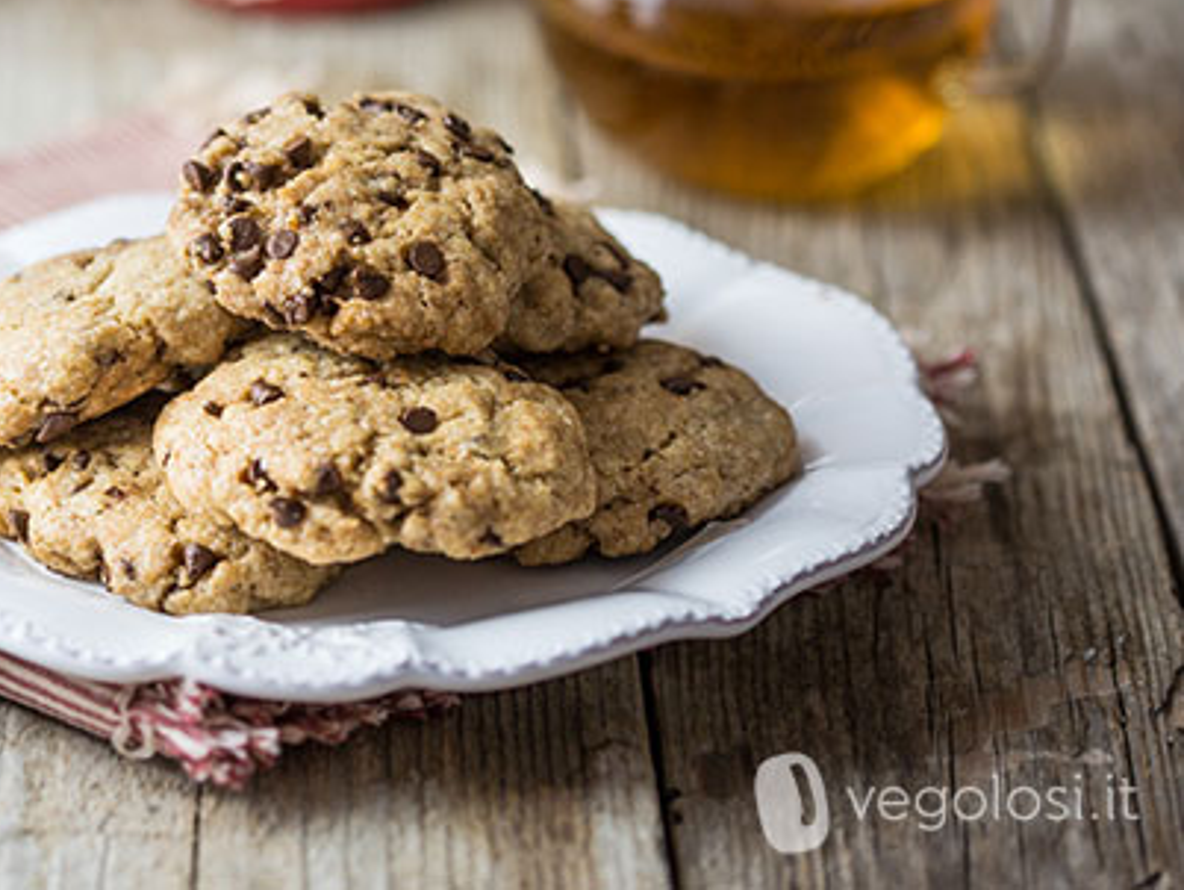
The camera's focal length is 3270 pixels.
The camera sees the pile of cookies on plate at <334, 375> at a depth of 58.6 centimeters.
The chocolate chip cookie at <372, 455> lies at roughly 56.8 centimeters from the camera.
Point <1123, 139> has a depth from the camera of 85.8 centimeters.
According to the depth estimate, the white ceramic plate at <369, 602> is 59.6 centimeters from the camera.
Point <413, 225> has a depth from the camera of 58.6 centimeters.
